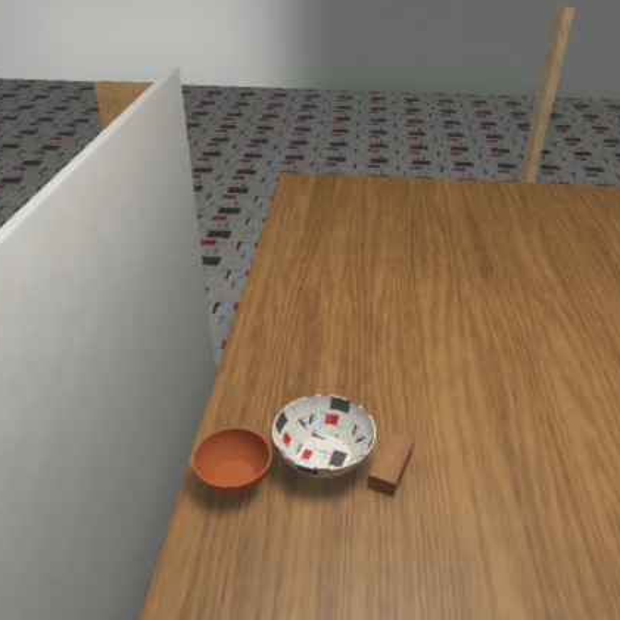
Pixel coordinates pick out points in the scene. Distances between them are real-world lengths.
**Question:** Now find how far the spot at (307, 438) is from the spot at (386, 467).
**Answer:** 12.6 cm

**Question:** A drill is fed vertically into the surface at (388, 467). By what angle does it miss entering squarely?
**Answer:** 0°

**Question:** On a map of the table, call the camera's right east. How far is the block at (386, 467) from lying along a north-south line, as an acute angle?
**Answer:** 25°

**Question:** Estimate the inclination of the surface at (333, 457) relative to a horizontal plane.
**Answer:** 0°

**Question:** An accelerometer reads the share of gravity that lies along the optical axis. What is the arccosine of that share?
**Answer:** 55°

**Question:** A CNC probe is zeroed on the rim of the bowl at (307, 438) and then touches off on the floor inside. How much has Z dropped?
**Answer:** 4.9 cm

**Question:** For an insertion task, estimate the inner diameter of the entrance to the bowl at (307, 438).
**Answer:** 13.0 cm

